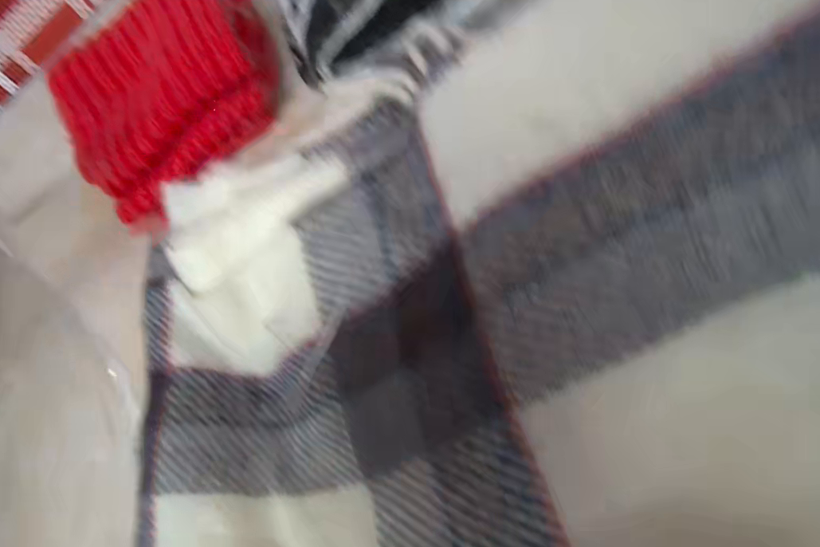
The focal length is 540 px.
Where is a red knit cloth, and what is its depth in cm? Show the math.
Pixel: (166, 88)
Opposite edges: (76, 160), (253, 10)
Size in the image = sqrt((253 - 76)**2 + (160 - 10)**2) = 232 px
Real size ~ 12.8 cm
Distance from the camera = focal length * real size / size in the image = 540 * 12.8 / 232 = 29.8 cm
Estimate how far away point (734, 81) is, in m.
0.13
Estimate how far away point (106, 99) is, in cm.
31.3
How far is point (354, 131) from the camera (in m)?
0.18
